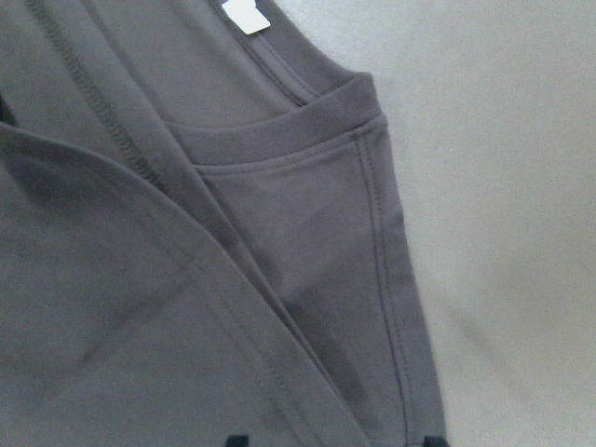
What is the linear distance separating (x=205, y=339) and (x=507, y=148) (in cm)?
14.7

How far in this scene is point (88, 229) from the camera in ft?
0.59

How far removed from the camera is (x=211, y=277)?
0.578ft

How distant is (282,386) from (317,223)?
66 mm

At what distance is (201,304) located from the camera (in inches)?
6.89

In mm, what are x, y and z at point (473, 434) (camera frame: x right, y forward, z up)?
(69, 170, -84)

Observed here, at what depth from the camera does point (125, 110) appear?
184mm

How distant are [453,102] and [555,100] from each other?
0.140 feet

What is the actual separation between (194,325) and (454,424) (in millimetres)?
111

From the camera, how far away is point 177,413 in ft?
0.56

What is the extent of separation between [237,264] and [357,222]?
0.171 feet

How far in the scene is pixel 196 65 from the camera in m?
0.19

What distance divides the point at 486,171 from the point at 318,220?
73 millimetres

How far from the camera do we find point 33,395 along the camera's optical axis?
173mm

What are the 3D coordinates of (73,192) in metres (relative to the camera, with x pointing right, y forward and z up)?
(-0.095, 0.181, 0.013)

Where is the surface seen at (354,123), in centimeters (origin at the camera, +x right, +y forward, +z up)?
(2.3, 18.0, 4.1)

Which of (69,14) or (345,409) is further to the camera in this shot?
(69,14)

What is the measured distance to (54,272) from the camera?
0.584 feet

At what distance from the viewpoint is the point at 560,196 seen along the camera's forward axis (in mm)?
177
